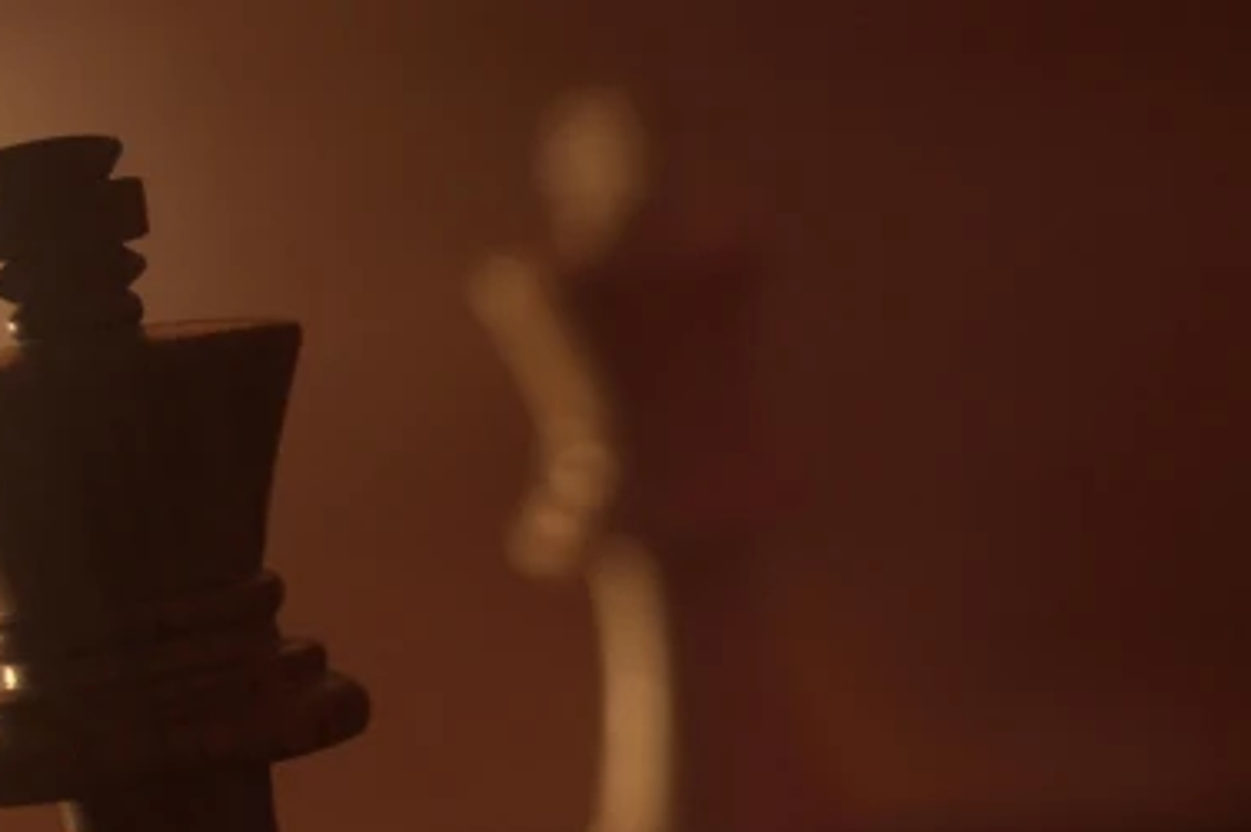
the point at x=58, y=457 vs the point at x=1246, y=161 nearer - The point at x=58, y=457.
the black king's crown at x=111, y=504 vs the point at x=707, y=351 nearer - The black king's crown at x=111, y=504.
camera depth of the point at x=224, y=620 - 340 millimetres.
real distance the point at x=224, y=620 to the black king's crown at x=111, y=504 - 11 millimetres.
